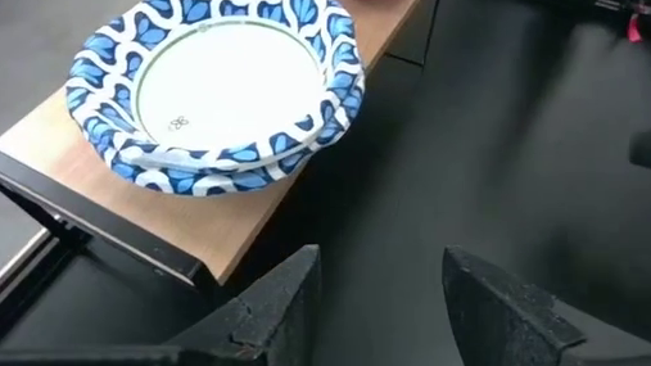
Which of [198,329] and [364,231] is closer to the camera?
[198,329]

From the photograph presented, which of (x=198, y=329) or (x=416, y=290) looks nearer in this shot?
(x=198, y=329)

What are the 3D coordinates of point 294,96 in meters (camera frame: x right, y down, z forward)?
(-0.022, -0.063, 0.309)

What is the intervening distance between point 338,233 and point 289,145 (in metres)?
0.212

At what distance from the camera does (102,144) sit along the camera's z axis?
23.6cm

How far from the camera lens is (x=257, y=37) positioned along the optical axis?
0.325 meters

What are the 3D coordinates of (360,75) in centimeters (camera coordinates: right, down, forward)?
(2.2, -6.7, 26.1)

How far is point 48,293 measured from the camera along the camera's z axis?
396 millimetres

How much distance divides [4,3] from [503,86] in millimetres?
2504

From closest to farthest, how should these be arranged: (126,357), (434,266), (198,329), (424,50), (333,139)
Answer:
(126,357)
(198,329)
(333,139)
(434,266)
(424,50)

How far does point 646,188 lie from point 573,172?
0.261 feet

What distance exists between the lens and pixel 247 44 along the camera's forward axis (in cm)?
32.5

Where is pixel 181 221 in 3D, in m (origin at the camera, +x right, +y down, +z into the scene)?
(-0.089, 0.024, 0.264)

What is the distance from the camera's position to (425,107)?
20.07 inches

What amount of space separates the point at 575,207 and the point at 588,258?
5.9 cm

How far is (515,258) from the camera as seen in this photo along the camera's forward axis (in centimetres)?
40.1

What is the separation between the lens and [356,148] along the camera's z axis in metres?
0.479

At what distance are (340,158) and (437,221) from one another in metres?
0.128

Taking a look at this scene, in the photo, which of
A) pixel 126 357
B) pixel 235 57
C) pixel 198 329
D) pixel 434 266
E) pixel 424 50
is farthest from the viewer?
pixel 424 50

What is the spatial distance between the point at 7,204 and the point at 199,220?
1.531m

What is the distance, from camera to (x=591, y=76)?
532mm

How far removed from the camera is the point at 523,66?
0.545 meters

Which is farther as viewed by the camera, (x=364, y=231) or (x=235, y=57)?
(x=364, y=231)
